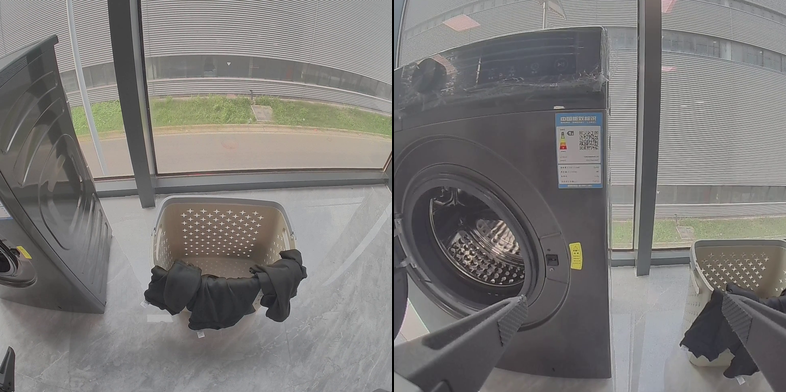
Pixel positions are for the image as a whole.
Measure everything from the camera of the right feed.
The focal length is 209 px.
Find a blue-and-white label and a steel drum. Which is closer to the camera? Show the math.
Blue-and-white label: pixel (580, 150), depth ≈ 28.7 cm
Steel drum: pixel (475, 247), depth ≈ 45.3 cm
Compare the depths: 28.7 < 45.3
Closer: blue-and-white label
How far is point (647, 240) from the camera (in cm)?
92.2
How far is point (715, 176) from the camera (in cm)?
99.5
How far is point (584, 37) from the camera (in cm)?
24.3
